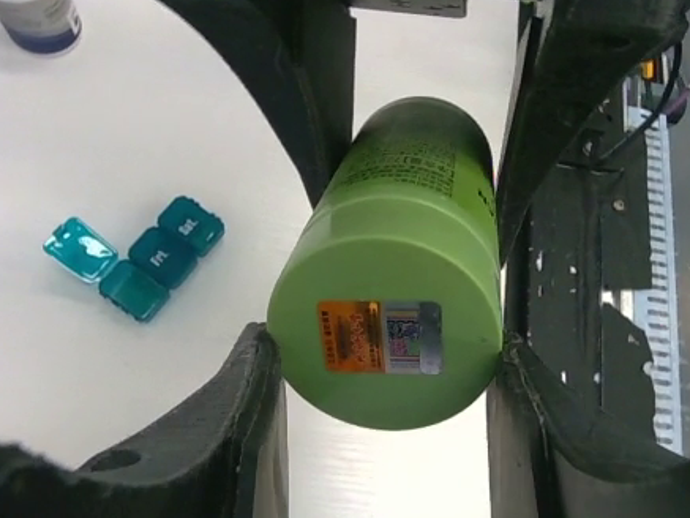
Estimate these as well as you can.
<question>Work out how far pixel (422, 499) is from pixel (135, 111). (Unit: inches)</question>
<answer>13.8 in</answer>
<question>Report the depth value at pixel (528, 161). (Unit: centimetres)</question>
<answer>16.3 cm</answer>
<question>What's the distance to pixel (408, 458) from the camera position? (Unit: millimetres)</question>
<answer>421 mm</answer>
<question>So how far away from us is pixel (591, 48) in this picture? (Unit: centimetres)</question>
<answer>11.7 cm</answer>
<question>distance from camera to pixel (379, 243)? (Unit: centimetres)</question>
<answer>11.8 cm</answer>
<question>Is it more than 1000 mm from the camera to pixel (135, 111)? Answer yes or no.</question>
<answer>no</answer>
